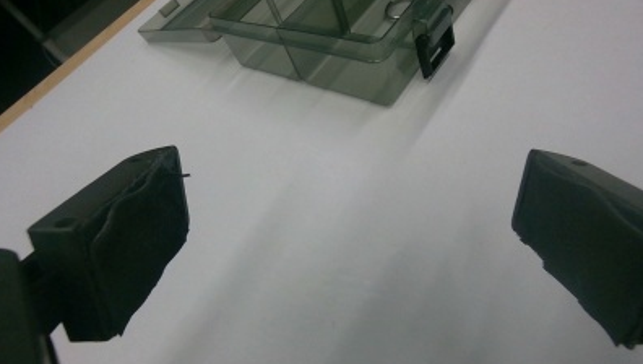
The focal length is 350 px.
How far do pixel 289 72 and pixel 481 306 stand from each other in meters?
0.17

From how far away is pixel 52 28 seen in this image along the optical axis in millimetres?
1359

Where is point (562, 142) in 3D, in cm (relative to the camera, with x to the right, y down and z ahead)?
(9.9, -1.6, 14.3)

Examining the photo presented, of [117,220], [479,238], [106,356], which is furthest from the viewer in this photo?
[106,356]

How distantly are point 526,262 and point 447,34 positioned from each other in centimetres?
12.0

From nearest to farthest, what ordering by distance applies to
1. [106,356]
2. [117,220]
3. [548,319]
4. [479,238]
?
[117,220] < [548,319] < [479,238] < [106,356]

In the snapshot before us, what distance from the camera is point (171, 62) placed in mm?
293

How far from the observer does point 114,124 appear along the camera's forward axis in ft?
0.88

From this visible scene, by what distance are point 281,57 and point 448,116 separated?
104 millimetres

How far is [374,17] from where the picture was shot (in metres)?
0.23

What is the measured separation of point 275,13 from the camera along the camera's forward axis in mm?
259

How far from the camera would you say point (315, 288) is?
0.468 ft

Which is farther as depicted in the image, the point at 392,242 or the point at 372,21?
the point at 372,21

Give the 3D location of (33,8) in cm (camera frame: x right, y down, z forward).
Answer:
(-106.7, -64.1, 129.9)

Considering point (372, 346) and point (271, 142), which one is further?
point (271, 142)

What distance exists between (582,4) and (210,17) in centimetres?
21.2

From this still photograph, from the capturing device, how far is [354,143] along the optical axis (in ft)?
0.59

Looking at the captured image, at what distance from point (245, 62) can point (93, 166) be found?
128 mm

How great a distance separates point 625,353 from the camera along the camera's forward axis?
0.331 ft

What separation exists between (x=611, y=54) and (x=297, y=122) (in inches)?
6.10

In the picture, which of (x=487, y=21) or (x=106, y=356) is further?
(x=487, y=21)

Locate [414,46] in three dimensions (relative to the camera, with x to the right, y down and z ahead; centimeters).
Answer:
(4.7, -6.8, 17.4)

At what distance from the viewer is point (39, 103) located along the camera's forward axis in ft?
1.09
